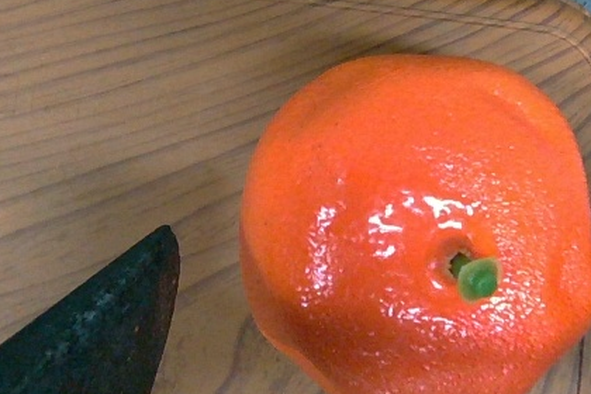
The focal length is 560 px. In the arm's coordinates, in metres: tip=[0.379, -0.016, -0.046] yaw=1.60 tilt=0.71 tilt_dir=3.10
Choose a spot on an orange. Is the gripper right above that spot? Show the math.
Orange: at (408, 168)
Spot straight below the gripper: (413, 249)
Gap right in the picture ≈ -0.003 m
Gap up in the picture ≈ 0.013 m
Picture right, in the arm's axes = (cos(yaw), sin(yaw)) = (cos(1.60), sin(1.60)) = (-0.029, 1.000)
Picture up, in the arm's axes = (-sin(yaw), cos(yaw)) = (-1.000, -0.029)
Move = gap right × picture right + gap up × picture up = -0.003 × (-0.029, 1.000) + 0.013 × (-1.000, -0.029) = (-0.013, -0.003) m
Goal = tip + move = (0.379, -0.016) + (-0.013, -0.003) = (0.366, -0.019) m
Length of the move = √((-0.013)² + (-0.003)²) = 0.013 m
Lined up (within 0.02 m)? 0.013 < 0.02, so yes
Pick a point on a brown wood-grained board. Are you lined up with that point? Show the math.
Brown wood-grained board: at (99, 79)
Spot straight below the gripper: (413, 249)
Gap right in the picture ≈ -0.074 m
Gap up in the picture ≈ 0.041 m
Picture right, in the arm's axes = (cos(yaw), sin(yaw)) = (cos(1.60), sin(1.60)) = (-0.029, 1.000)
Picture up, in the arm's axes = (-sin(yaw), cos(yaw)) = (-1.000, -0.029)
Move = gap right × picture right + gap up × picture up = -0.074 × (-0.029, 1.000) + 0.041 × (-1.000, -0.029) = (-0.039, -0.075) m
Goal = tip + move = (0.379, -0.016) + (-0.039, -0.075) = (0.340, -0.091) m
Length of the move = √((-0.039)² + (-0.075)²) = 0.085 m
Lined up (within 0.02 m)? 0.085 ≥ 0.02, so no
